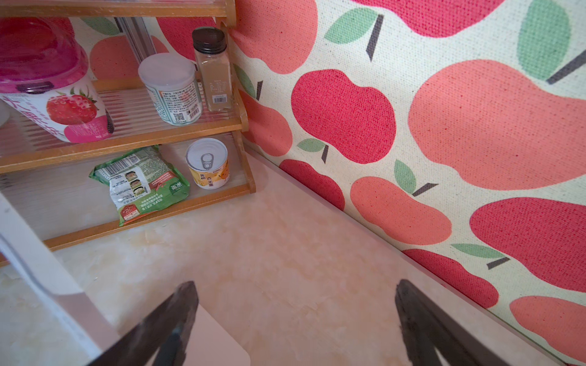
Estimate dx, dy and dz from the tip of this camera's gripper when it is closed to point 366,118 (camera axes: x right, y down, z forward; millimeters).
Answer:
(115, -138, 234)

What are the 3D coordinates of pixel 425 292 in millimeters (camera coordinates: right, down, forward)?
(258, 213, 404)

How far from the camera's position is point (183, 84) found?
0.919 feet

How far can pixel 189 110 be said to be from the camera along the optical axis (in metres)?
0.310

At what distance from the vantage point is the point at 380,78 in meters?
0.282

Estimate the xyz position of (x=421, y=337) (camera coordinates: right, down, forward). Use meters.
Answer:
(0.050, 0.060, 0.081)

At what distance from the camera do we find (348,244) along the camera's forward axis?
1.414 feet

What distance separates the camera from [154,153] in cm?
42.4

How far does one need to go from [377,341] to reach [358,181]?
264mm

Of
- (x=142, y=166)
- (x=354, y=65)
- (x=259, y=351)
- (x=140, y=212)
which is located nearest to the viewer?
(x=354, y=65)

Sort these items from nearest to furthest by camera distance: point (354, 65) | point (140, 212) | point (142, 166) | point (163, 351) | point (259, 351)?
point (163, 351) < point (354, 65) < point (259, 351) < point (140, 212) < point (142, 166)

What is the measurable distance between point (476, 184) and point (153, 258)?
535mm

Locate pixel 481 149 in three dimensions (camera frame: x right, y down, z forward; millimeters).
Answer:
(248, -34, 272)

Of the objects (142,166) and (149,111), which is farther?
(142,166)

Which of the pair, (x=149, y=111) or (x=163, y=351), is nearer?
(x=163, y=351)

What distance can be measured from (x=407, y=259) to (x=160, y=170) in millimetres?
543

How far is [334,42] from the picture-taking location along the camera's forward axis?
283 mm

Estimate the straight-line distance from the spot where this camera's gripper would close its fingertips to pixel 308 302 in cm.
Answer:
31.1

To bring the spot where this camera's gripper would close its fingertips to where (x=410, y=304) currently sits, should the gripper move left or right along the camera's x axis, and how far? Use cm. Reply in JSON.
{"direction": "right", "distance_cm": 4.9}

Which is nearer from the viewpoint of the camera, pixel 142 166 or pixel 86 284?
pixel 86 284

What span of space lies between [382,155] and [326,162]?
4.51 inches

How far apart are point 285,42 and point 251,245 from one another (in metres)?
0.337

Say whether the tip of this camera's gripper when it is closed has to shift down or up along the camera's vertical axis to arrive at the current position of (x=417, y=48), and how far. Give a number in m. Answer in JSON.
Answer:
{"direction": "up", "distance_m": 0.193}

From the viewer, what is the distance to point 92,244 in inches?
13.99

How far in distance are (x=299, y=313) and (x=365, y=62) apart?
15.04 inches

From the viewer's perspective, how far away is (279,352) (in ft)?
1.055

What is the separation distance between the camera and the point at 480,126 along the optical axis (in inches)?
10.14
